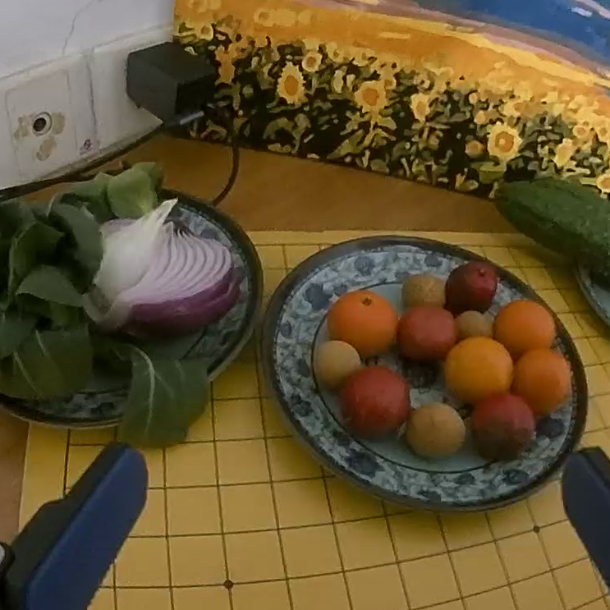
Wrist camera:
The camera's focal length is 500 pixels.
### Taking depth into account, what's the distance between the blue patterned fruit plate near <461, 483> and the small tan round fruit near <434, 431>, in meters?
0.029 meters.

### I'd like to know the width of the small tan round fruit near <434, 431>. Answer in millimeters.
27 millimeters.

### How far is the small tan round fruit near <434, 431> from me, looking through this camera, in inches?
8.5 inches.

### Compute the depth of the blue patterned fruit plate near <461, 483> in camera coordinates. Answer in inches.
8.5 inches.

